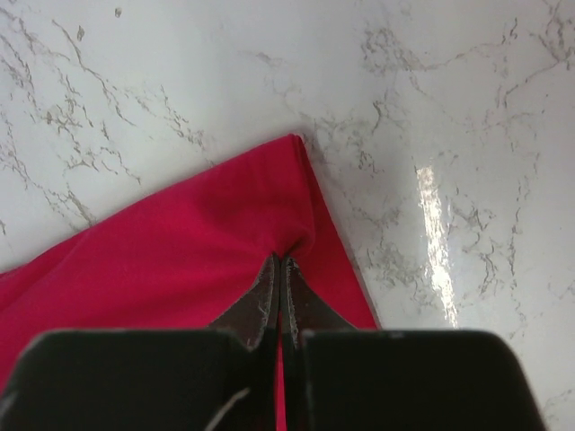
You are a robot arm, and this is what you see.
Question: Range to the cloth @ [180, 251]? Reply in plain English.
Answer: I'd say 20.2 centimetres.

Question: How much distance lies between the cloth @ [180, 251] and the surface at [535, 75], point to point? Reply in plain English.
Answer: The distance is about 19.0 centimetres.

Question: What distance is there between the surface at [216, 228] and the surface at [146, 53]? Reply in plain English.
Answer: I get 9.8 centimetres.

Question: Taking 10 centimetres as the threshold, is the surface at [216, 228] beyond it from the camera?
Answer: yes

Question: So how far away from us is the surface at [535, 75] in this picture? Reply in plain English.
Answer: Around 14.1 centimetres.

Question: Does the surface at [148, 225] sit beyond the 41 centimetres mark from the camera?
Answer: no

